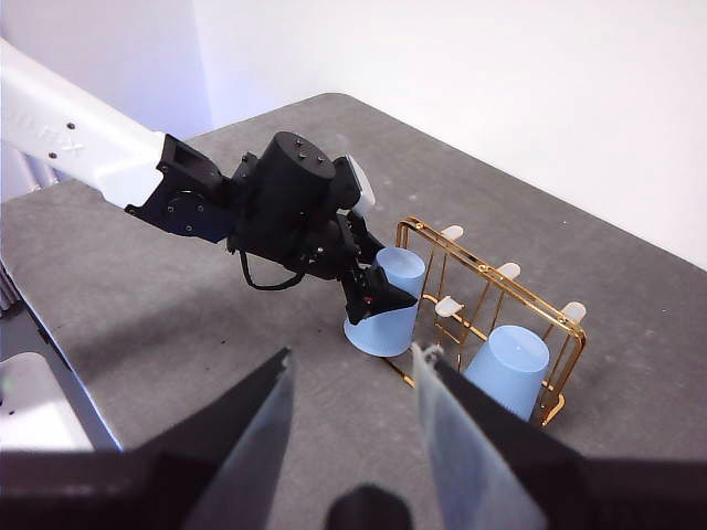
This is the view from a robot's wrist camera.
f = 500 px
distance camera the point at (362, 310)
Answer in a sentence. Its depth is about 0.505 m.
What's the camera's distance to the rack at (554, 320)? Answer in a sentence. The rack at (554, 320) sits about 0.457 m away.
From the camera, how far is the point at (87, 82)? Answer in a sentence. It's 1.264 m away.
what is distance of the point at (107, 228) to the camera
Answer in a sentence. The point at (107, 228) sits about 0.763 m away.
